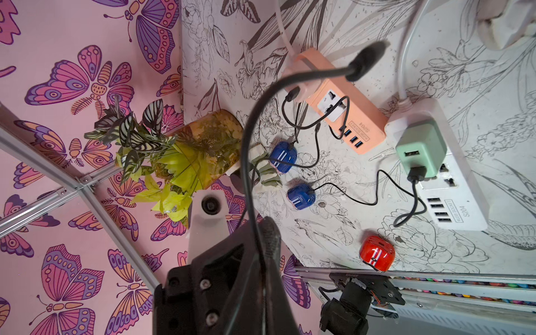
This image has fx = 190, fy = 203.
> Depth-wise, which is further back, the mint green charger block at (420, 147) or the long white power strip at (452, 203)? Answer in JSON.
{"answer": "long white power strip"}
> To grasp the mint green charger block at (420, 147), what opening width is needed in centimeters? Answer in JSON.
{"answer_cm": 4.8}
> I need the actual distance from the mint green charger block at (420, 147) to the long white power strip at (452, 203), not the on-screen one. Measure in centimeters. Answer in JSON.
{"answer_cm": 11.1}
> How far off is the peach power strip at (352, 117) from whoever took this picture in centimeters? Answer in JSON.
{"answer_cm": 25.5}
